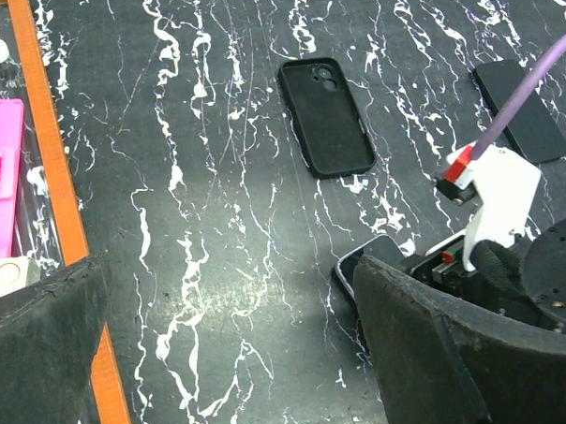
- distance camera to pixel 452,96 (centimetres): 53.3
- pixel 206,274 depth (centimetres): 36.9
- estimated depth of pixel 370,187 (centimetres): 45.1
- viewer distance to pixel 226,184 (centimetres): 40.8
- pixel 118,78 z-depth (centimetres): 42.2
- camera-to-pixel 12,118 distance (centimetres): 34.8
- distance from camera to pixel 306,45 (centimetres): 50.6
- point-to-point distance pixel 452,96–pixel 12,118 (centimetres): 49.9
